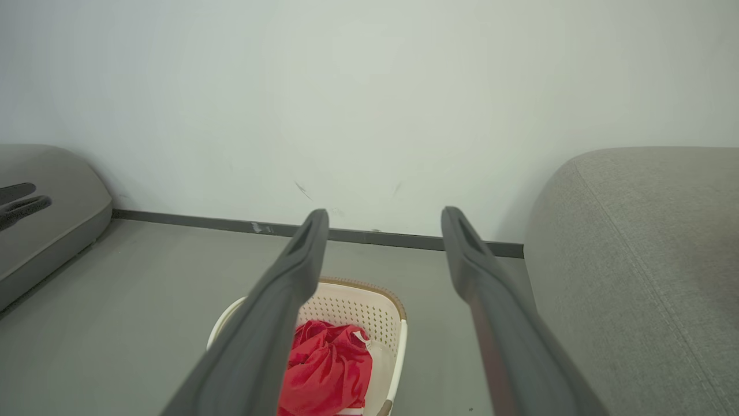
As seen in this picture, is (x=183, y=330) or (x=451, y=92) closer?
(x=451, y=92)

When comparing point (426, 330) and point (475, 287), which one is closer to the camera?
point (475, 287)

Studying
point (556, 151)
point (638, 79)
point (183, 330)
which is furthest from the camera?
point (183, 330)

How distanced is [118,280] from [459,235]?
1.010m

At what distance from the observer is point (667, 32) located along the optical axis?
366 millimetres

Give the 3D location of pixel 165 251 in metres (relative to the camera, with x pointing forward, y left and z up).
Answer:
(0.850, 0.619, -0.135)

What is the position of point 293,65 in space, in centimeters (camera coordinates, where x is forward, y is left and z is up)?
(53.6, 14.4, 26.9)

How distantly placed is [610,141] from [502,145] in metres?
0.170

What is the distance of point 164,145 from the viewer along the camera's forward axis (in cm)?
75.1

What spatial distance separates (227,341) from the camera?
0.198 feet

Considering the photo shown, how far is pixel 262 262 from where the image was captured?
2.529 ft

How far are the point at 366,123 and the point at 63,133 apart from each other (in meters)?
0.978

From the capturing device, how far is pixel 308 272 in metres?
0.083

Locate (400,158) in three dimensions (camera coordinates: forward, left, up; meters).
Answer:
(0.599, -0.065, 0.101)

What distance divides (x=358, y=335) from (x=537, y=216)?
0.383 metres

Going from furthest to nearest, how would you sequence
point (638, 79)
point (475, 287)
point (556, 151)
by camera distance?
point (556, 151) → point (638, 79) → point (475, 287)

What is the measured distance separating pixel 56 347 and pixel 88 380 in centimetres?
15.6

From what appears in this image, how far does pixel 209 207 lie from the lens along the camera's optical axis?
0.860 meters

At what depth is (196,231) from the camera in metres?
0.913

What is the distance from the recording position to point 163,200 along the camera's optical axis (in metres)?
0.899

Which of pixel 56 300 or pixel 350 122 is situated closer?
pixel 350 122

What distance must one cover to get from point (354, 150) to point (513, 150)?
12.36 inches

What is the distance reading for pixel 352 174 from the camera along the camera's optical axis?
25.75 inches
